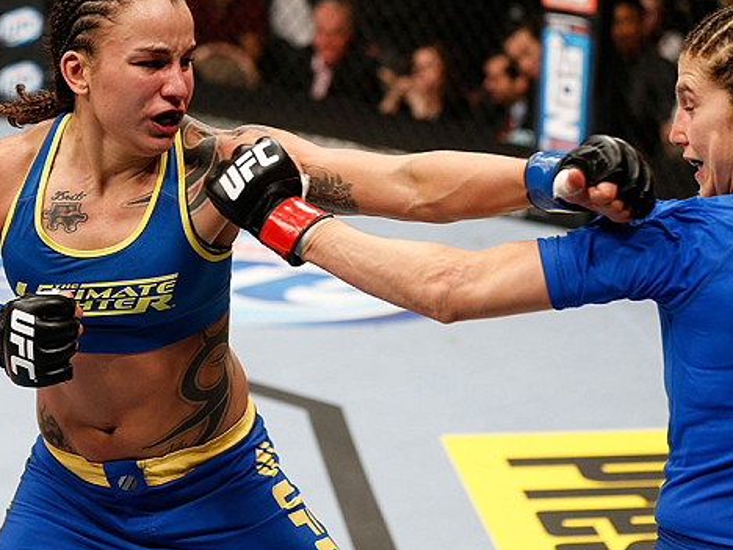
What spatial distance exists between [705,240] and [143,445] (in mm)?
994

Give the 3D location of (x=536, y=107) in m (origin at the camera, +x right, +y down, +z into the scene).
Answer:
(0.77, -0.76, 5.87)

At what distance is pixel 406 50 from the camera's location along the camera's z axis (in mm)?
7166

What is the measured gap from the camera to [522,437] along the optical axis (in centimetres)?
383

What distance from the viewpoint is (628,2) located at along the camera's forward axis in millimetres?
5920

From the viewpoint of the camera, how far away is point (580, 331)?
4.78 m

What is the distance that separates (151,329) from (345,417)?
6.37 feet

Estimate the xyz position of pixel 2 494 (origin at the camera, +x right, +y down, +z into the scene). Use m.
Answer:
(-0.96, 0.58, 3.36)

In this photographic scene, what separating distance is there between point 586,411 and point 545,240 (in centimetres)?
249

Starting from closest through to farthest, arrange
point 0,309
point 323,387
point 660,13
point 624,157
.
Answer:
point 624,157
point 0,309
point 323,387
point 660,13

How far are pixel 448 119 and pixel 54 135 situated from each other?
4.81 m

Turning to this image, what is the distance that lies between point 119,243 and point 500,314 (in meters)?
0.66

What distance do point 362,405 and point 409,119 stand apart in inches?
124

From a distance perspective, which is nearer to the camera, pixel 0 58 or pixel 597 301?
pixel 597 301

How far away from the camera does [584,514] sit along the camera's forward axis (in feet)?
11.1

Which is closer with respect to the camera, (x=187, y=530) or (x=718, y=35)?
(x=718, y=35)

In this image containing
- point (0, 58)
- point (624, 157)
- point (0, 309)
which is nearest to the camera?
point (624, 157)

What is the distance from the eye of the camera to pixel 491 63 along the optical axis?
6.54m

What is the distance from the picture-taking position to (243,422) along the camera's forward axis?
223 cm

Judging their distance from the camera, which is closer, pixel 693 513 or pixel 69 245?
pixel 693 513

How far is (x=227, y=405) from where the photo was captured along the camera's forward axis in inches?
86.7

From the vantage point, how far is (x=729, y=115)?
5.42ft

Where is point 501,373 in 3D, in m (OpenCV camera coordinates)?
(0.46, 0.33, 4.35)
